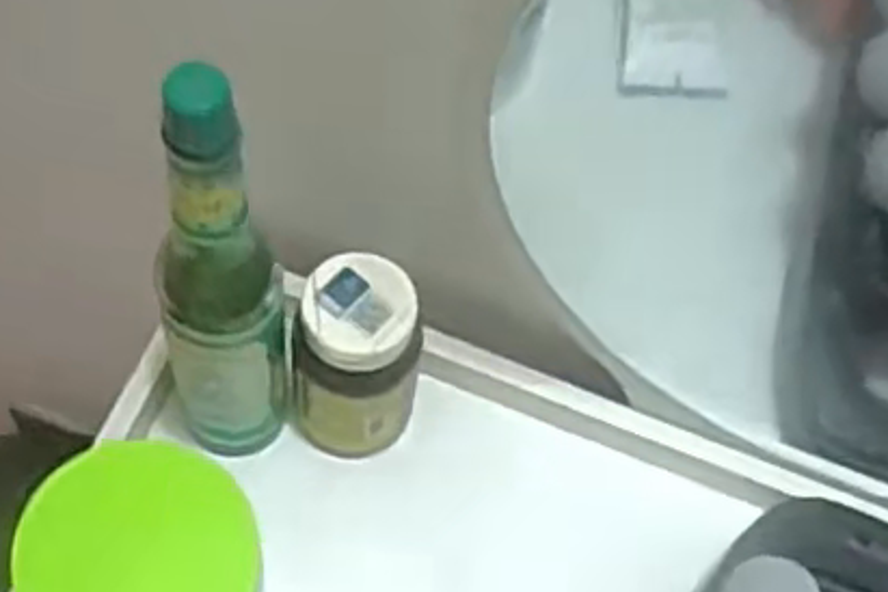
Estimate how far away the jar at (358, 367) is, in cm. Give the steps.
Endpoints: (358, 252), (358, 458)
Real span ≈ 8.7 cm
Apparent span = 458 − 252 = 206 px
Focal length ≈ 1320 px
Depth = focal length × real span ÷ apparent span = 1320 × 8.7 ÷ 206 = 55.7 cm
